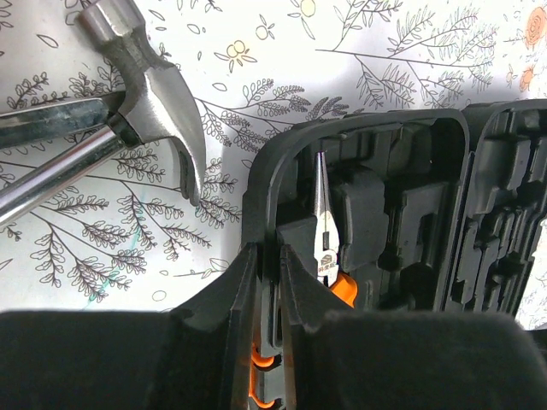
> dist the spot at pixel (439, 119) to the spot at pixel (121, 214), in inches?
6.8 in
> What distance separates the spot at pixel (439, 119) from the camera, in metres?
Depth: 0.187 m.
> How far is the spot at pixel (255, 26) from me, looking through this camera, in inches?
I'd estimate 5.6 in.
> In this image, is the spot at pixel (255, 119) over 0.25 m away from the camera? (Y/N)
N.
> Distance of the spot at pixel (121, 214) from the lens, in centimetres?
Depth: 13.5 cm.
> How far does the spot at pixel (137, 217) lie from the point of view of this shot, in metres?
Roughly 0.138 m from the viewpoint.
